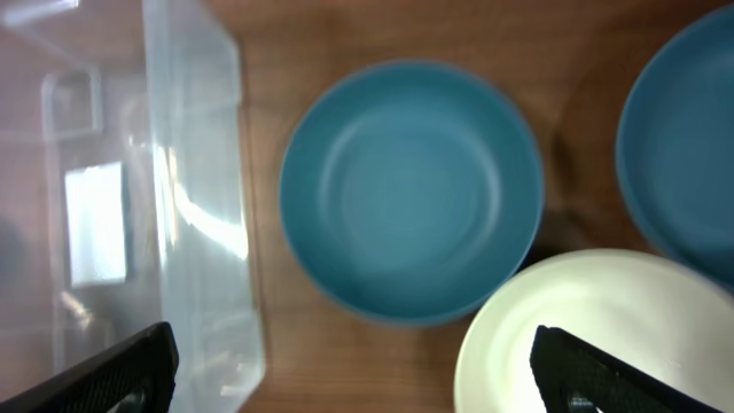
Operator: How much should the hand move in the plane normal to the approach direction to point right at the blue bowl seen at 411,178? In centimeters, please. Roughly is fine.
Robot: 4 to the right and 4 down
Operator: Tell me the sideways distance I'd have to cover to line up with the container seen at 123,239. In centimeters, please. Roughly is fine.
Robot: 25 to the left
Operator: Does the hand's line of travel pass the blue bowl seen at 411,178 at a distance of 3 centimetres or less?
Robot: No.
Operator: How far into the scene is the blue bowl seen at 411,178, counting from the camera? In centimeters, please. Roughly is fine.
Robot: 33
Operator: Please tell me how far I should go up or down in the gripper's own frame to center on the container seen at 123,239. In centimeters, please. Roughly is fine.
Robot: 12 down
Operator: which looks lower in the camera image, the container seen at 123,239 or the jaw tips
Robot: The jaw tips.
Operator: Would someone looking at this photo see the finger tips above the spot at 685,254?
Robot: No.
